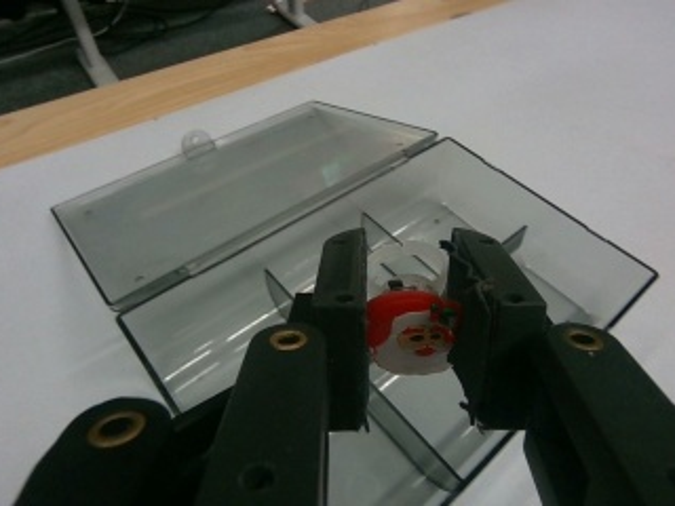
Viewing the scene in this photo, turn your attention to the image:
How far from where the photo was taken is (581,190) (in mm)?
286

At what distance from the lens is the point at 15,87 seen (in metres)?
1.404

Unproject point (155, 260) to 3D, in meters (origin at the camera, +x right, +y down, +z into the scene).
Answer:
(-0.093, 0.004, 0.241)

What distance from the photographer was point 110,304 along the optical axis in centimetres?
17.9

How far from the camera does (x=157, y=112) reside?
362 millimetres

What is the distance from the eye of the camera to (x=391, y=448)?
0.183 metres

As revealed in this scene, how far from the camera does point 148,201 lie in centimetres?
27.0

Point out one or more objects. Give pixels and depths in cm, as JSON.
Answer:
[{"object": "box", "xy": [551, 239], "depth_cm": 21.9}, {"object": "open lid", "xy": [235, 190], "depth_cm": 27.8}]

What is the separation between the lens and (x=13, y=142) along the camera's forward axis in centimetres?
33.5

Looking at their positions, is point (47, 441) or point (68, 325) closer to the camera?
point (47, 441)

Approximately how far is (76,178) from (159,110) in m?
0.103

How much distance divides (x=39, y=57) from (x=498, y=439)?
1816 mm

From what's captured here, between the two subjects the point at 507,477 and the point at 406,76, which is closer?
the point at 507,477

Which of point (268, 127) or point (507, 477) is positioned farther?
point (268, 127)

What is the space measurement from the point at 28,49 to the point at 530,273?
1.821 m

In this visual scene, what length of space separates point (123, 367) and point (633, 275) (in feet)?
0.749

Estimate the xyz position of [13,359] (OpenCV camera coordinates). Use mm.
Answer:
(-142, 47, 209)

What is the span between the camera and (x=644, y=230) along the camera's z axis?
26.4 centimetres
